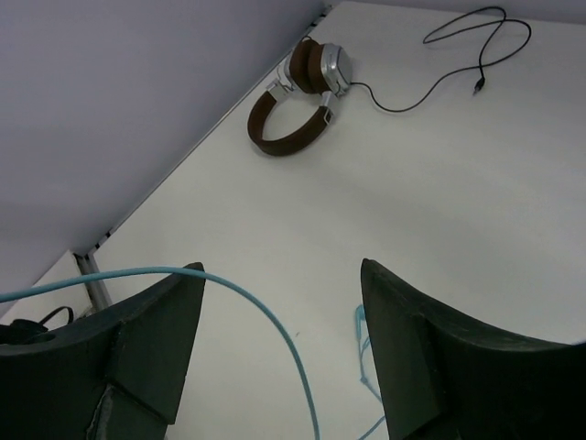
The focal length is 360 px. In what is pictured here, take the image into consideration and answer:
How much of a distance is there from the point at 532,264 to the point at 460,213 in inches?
3.33

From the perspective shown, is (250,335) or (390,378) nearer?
(390,378)

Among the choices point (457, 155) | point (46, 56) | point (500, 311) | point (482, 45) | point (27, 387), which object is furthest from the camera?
point (46, 56)

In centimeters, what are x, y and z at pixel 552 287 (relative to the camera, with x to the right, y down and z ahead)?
(22.3, 5.6, 30.9)

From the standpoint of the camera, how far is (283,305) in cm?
42.5

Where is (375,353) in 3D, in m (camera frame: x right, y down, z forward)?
(0.028, 0.046, 0.126)

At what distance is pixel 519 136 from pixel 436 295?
0.204 meters

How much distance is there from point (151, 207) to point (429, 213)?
484 millimetres

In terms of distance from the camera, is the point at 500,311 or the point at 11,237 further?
the point at 11,237

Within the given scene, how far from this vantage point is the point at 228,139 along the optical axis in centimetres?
64.8

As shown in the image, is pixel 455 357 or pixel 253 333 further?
pixel 253 333

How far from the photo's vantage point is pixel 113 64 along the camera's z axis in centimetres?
60.2

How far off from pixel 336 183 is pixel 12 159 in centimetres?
52.7

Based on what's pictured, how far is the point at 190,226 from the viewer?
1.892 ft

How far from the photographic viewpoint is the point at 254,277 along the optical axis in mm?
467

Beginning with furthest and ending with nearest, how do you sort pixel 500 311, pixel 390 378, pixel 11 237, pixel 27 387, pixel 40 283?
pixel 40 283
pixel 11 237
pixel 500 311
pixel 390 378
pixel 27 387

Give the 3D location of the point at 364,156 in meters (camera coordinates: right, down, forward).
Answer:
(0.093, -0.089, 0.483)

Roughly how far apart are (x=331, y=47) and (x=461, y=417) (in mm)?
550

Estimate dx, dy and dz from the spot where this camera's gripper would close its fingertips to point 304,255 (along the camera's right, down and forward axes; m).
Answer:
(0.017, 0.021, 0.298)

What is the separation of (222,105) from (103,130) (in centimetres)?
23.2

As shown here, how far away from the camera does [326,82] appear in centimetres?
53.2

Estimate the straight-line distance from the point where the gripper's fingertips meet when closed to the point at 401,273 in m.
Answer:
0.260

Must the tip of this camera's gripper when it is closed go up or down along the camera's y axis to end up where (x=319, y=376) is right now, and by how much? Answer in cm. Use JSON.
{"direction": "down", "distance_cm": 13.6}

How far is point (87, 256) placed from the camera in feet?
2.263

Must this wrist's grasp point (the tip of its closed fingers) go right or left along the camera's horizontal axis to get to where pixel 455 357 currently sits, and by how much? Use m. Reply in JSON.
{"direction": "right", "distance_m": 0.033}

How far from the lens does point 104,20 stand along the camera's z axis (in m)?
0.568

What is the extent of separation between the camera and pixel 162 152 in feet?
2.364
